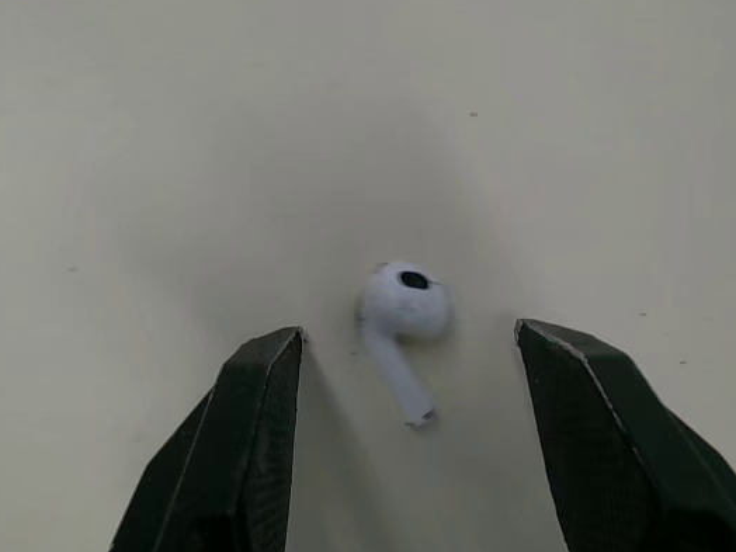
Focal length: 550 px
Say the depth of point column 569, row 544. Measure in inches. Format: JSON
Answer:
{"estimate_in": 3.2}
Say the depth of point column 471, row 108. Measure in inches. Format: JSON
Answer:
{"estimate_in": 4.4}
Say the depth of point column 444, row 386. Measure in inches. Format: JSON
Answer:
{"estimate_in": 4.1}
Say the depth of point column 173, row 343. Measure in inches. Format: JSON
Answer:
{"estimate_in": 4.0}
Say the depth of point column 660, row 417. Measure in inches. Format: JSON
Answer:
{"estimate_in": 2.6}
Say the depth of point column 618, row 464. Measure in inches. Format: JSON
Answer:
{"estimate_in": 2.6}
